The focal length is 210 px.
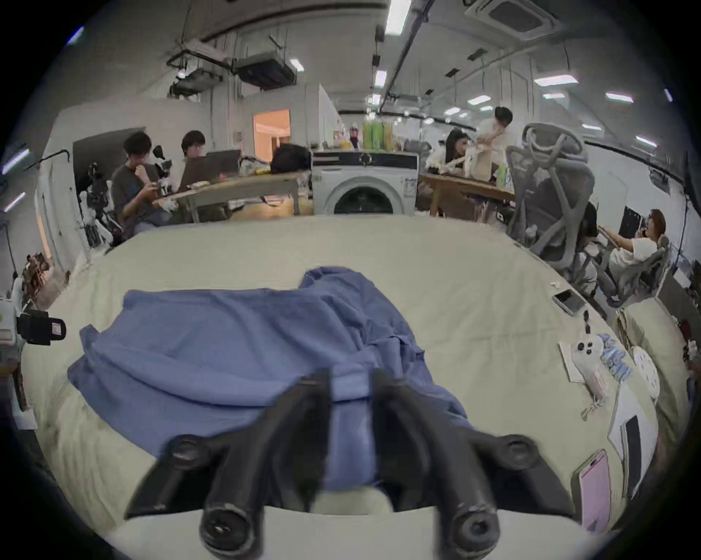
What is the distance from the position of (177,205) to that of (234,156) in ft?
2.371

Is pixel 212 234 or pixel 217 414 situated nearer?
pixel 217 414

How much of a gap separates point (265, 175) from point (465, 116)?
336.97 inches

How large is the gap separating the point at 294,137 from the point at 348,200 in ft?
17.248

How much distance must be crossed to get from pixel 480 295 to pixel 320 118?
248.15 inches

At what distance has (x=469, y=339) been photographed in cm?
26.9

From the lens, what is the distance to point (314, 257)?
49.1 centimetres

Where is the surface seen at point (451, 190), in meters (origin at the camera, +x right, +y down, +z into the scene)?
(0.570, -0.509, 1.013)

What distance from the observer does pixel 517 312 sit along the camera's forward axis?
1.016 ft

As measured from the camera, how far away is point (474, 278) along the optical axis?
16.27 inches

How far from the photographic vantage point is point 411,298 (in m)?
0.354

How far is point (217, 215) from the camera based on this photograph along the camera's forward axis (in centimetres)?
140.2

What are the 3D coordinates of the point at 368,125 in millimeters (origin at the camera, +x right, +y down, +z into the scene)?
(94, -812, 894)

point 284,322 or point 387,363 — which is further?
point 284,322

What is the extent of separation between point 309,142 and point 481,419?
6.297 metres

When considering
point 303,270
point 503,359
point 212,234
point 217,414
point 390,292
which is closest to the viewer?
point 217,414

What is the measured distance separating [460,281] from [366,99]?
8103mm

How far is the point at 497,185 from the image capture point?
39.34 inches

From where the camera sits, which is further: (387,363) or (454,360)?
(454,360)

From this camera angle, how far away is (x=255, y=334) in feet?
0.869

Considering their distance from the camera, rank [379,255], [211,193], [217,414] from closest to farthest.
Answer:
[217,414] → [379,255] → [211,193]

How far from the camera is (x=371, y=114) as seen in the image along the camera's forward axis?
5.803 metres

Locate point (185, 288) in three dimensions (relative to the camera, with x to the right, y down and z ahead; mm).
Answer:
(-366, 18, 368)
